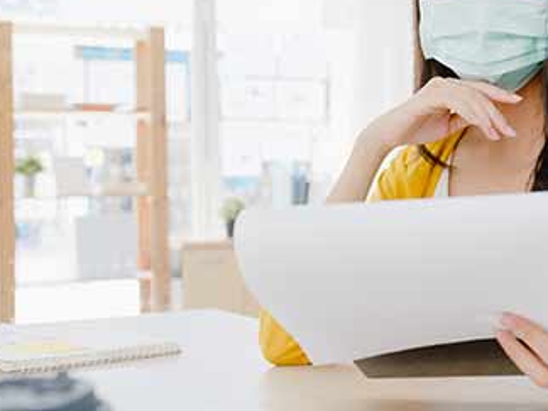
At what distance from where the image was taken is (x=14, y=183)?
15.9 ft

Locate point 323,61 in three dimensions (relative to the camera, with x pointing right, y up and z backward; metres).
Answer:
(0.30, 0.86, -5.82)

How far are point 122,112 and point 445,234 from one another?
4.37m

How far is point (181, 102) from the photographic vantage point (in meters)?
5.43

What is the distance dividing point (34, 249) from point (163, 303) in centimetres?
68

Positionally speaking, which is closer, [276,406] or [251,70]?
[276,406]

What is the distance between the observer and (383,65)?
5.64m

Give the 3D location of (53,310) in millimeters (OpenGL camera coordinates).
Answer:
(-1108, -529, -5119)

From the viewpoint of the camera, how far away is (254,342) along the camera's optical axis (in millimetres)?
1589

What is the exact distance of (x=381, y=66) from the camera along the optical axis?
18.5 ft

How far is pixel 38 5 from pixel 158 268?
1.47 meters

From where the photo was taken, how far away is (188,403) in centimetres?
105

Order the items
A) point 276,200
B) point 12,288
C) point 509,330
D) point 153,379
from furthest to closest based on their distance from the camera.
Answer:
point 276,200, point 12,288, point 153,379, point 509,330

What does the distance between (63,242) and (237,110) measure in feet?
4.00

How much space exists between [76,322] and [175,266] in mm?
3533

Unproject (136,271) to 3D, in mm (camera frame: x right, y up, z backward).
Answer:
(-701, -337, -5137)

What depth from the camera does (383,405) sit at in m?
1.06

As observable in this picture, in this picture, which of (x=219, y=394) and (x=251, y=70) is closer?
(x=219, y=394)

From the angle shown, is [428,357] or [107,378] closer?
[428,357]

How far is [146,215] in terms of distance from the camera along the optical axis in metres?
5.14

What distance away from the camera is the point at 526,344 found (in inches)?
34.1

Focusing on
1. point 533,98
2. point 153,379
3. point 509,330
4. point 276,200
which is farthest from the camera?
point 276,200

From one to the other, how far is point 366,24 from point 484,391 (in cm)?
467
